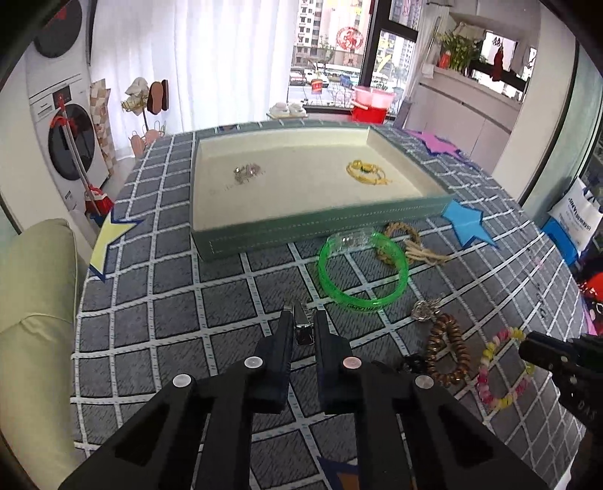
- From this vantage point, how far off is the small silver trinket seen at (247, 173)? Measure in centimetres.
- 25.9 centimetres.
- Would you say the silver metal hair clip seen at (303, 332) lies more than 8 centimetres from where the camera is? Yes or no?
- Yes.
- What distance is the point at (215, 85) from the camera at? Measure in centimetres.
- 125.8 centimetres.
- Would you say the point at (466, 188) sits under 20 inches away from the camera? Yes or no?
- Yes.
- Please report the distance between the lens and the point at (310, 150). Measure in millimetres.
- 327 millimetres.
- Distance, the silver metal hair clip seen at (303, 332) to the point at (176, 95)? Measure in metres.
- 1.878 metres.
